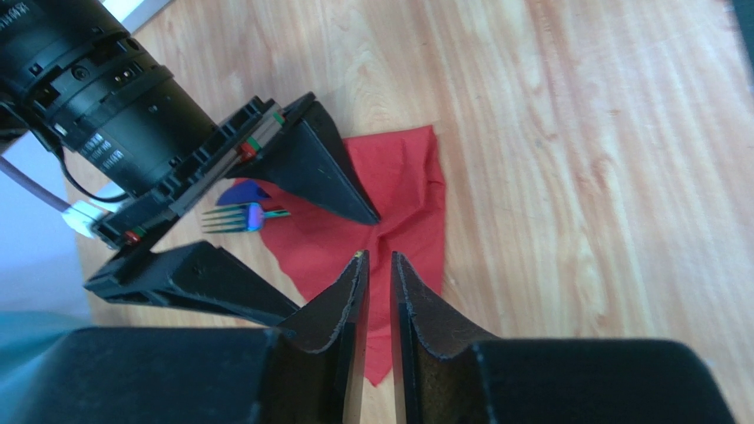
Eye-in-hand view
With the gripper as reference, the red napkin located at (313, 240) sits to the left.
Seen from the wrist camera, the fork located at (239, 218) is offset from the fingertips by 12.0cm to the left.
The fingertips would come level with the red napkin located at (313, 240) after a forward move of 8.5cm.
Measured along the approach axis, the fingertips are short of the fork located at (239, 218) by 12.1cm.
